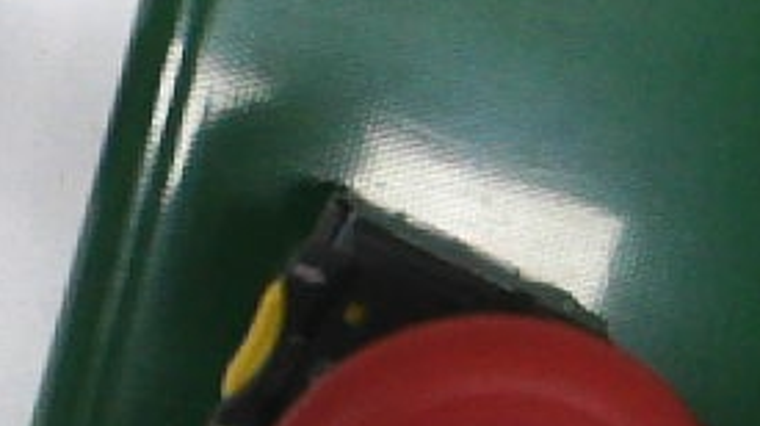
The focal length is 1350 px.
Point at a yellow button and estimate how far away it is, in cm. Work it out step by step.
Position in the image: (263, 336)
Edge pixels: (232, 397), (284, 290)
Apparent span = sqrt((284 - 232)**2 + (397 - 290)**2) = 119 px
Real span ~ 1.2 cm
Depth = focal length * real span / apparent span = 1350 * 1.2 / 119 = 13.6 cm
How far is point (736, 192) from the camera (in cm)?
19.4
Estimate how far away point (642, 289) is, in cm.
19.3
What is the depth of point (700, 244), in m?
0.193
